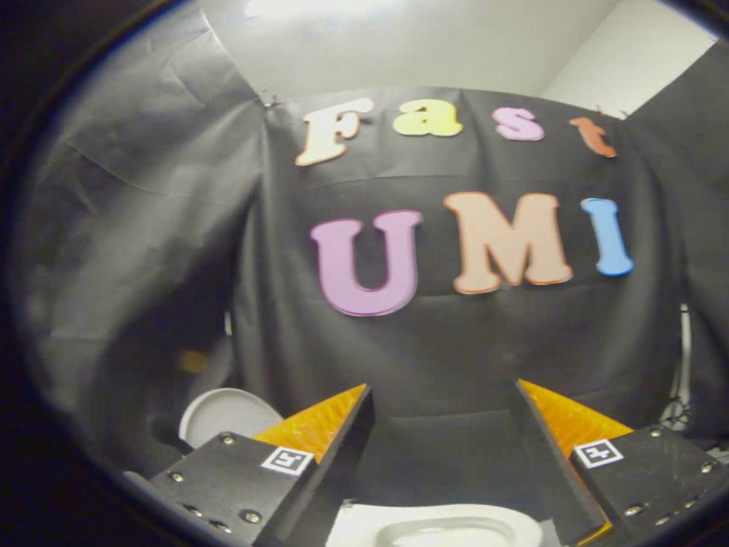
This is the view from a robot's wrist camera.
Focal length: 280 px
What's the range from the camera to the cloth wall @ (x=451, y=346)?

27.6 inches.

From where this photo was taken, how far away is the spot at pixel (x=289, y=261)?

34.0 inches.

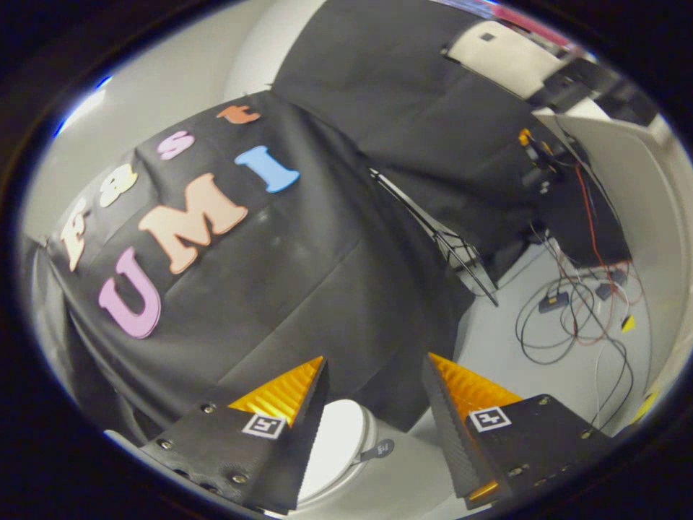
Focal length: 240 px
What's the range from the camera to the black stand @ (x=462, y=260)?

45.9 inches.

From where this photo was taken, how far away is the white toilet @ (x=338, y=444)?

13.0 inches.

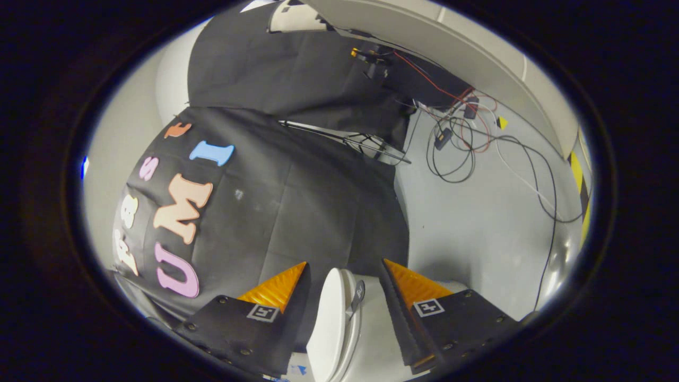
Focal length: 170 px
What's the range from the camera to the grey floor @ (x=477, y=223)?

19.1 inches.

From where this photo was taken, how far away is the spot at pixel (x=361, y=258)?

34.1 inches.

